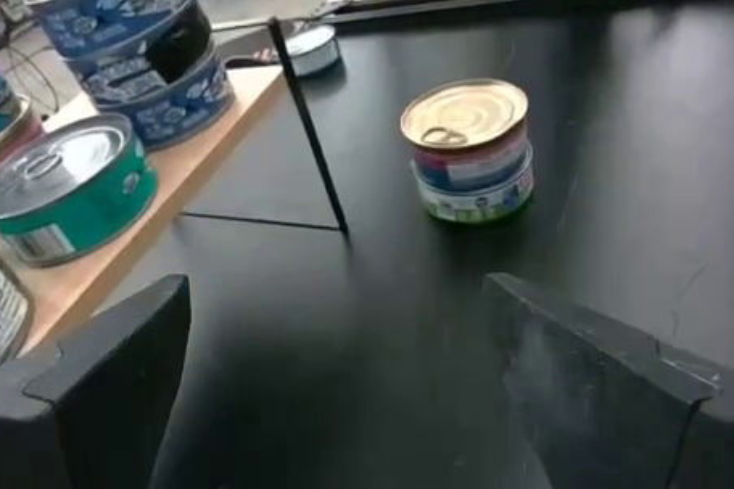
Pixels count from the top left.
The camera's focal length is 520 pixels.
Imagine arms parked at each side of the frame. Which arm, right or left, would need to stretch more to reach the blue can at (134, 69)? Right.
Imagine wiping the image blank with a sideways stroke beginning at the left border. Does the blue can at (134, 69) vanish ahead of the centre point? Yes.
